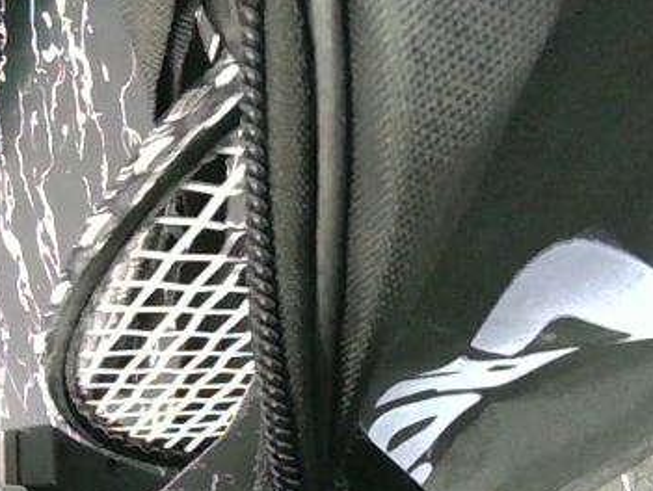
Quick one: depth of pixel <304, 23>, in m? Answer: 0.077 meters
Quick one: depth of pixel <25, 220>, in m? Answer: 0.517 meters
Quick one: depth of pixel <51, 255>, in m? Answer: 0.500 meters
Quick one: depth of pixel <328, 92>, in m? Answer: 0.080 meters
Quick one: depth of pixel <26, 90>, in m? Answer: 0.489 meters
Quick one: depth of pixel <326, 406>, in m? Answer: 0.090 meters
